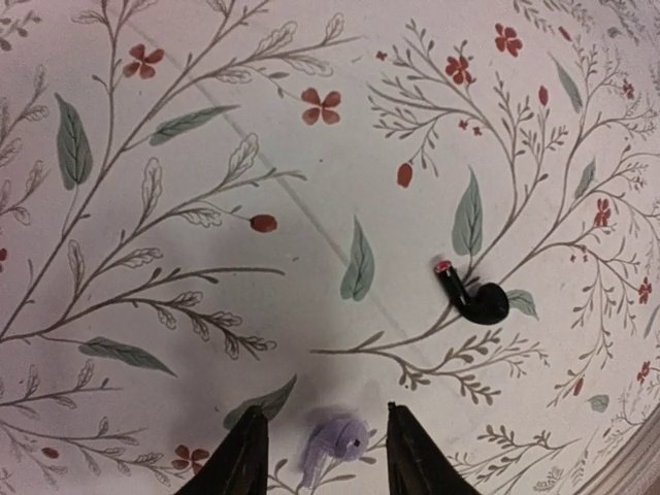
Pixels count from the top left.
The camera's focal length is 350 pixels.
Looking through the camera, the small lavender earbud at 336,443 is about 0.115 meters away.
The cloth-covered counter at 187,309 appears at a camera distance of 0.103 meters.
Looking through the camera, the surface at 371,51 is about 0.110 meters away.
